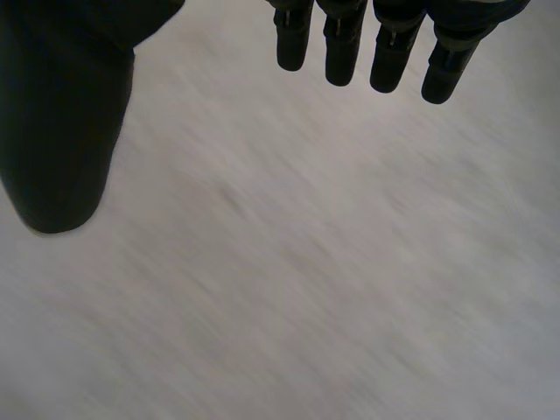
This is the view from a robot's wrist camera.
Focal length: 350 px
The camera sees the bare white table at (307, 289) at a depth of 59.8 cm.
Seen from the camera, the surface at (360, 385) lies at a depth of 58.9 cm.
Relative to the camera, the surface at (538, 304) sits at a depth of 73.9 cm.
